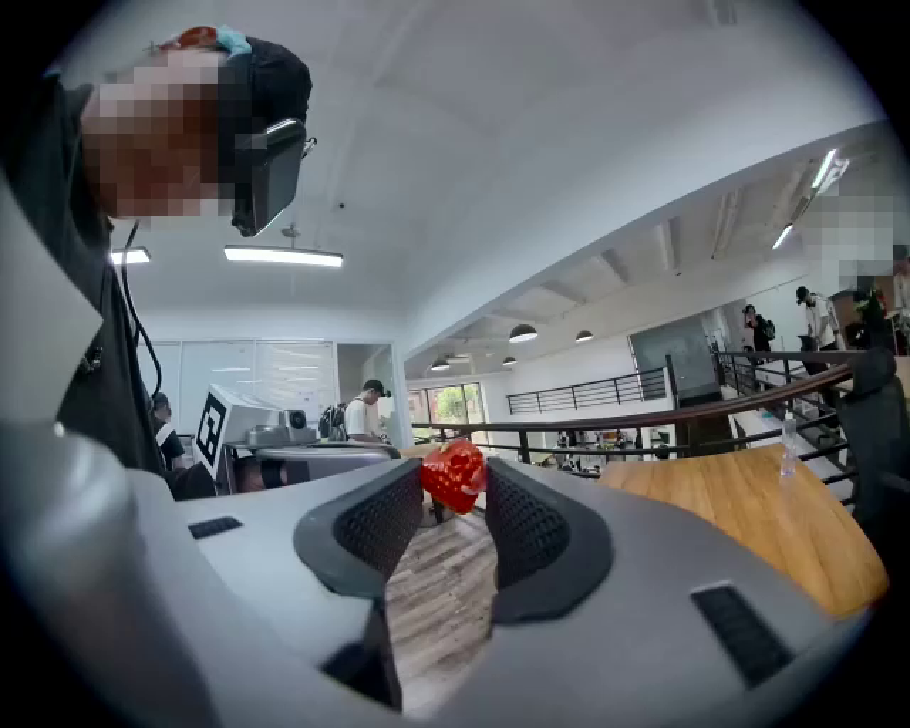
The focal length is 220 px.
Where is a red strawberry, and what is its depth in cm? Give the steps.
Location: (455, 474)
Opposite edges: (428, 455), (483, 491)
Apparent span = √((483 − 428)² + (491 − 455)²) = 66 px
Real span ≈ 3.1 cm
Distance from the camera = focal length × real span ÷ apparent span = 220 × 3.1 ÷ 66 = 10.3 cm
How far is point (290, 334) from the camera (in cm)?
187.8
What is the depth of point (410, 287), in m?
2.37
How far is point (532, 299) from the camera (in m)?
3.51
